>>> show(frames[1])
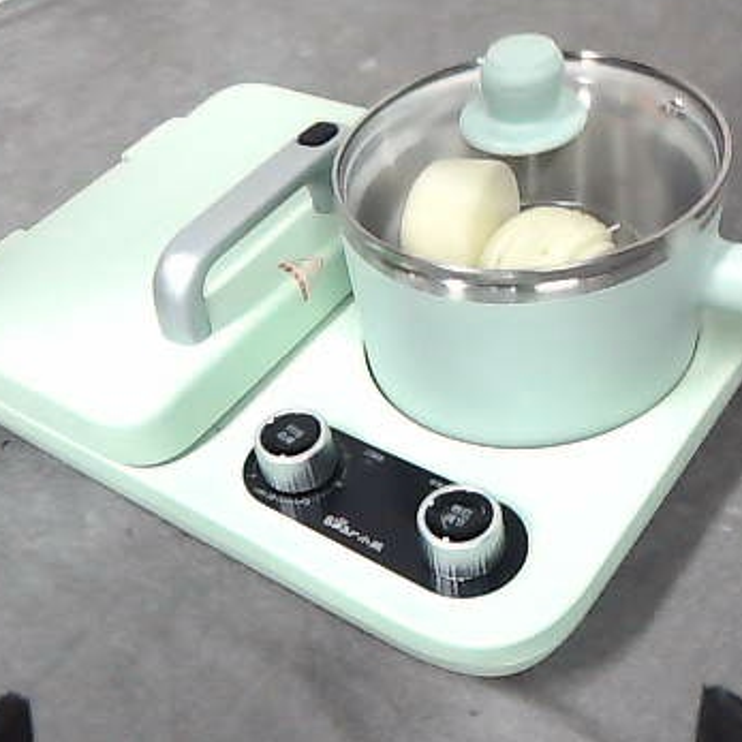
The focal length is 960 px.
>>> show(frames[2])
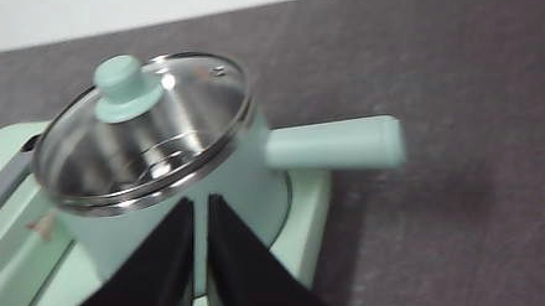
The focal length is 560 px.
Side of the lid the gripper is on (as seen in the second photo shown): right
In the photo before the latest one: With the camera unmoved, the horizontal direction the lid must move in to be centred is left.
